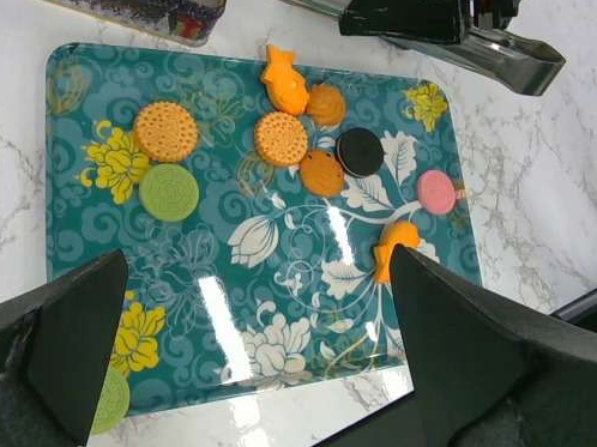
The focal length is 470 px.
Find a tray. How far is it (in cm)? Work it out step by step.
Location: (252, 295)
Opposite edges: (224, 58), (284, 386)
Span in pixels = sqrt((284 - 224)^2 + (386 - 58)^2) = 333 px
Real span ≈ 26.7 cm
Depth = focal length * real span / span in pixels = 470 * 26.7 / 333 = 37.7 cm
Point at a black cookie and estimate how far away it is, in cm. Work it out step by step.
Location: (359, 148)
Opposite edges: (349, 130), (371, 174)
Span in pixels = sqrt((371 - 349)^2 + (174 - 130)^2) = 49 px
Real span ≈ 4.4 cm
Depth = focal length * real span / span in pixels = 470 * 4.4 / 49 = 42.2 cm
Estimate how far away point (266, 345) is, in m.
0.36
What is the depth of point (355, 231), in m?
0.42
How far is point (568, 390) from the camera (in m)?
0.06
